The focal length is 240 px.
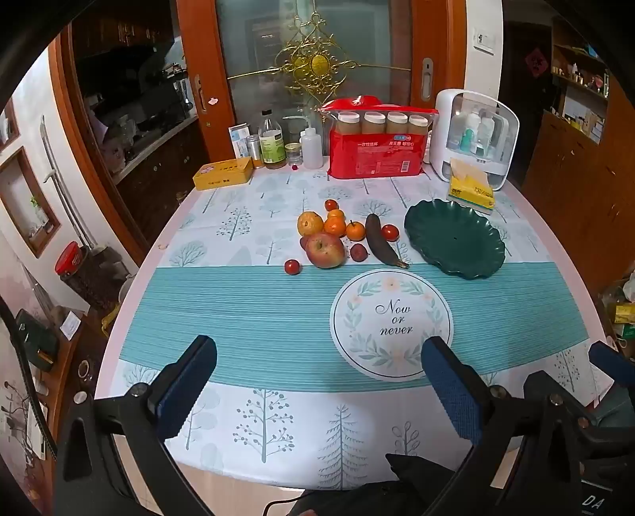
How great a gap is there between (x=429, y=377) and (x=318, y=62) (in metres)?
0.831

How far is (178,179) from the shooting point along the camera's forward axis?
159.9 cm

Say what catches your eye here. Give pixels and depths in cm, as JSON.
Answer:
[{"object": "empty dark green scalloped plate", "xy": [455, 237], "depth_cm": 47.3}, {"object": "tissue pack", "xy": [470, 191], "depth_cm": 52.3}, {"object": "yellow pear", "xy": [310, 223], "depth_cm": 47.0}, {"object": "yellow tin", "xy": [223, 173], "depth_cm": 66.3}, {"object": "red apple", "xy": [326, 250], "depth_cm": 40.9}, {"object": "white storage box", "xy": [474, 137], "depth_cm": 55.7}]

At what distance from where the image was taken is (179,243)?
529mm

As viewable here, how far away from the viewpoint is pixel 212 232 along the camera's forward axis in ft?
1.785

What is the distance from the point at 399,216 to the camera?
53.7 centimetres

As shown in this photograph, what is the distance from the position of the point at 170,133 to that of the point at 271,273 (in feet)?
5.899

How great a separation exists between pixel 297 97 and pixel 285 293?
658mm

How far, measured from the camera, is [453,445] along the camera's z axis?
0.226 m

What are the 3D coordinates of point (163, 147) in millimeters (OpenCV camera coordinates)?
(-1112, -884, 1361)

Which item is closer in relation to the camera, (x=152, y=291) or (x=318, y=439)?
(x=318, y=439)

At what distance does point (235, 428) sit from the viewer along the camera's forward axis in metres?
0.269

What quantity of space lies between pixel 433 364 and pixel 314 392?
24.8 centimetres

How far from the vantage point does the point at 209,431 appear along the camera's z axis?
263 mm

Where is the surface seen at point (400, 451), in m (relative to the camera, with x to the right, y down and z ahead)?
(0.108, 0.233, 0.236)

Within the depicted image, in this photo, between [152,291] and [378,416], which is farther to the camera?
[152,291]

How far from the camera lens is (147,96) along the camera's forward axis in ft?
4.580

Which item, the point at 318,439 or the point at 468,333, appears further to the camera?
the point at 468,333
